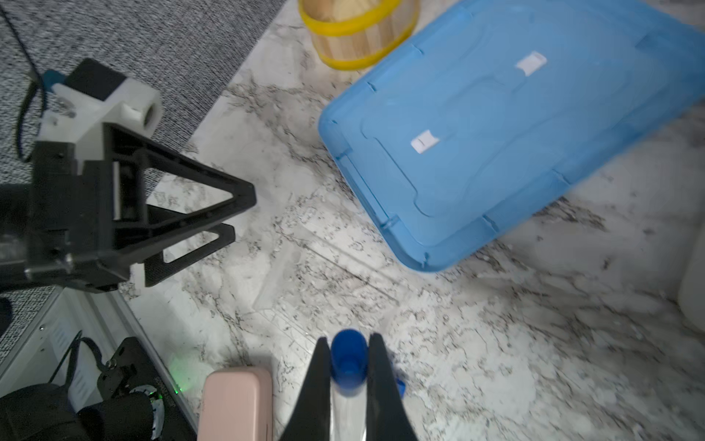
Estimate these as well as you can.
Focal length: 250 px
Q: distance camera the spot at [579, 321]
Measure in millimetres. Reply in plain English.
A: The camera is 202 mm from the spot at [579, 321].
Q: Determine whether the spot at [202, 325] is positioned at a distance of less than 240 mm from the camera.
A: Nope.
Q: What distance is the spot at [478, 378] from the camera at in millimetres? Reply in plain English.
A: About 212 mm.
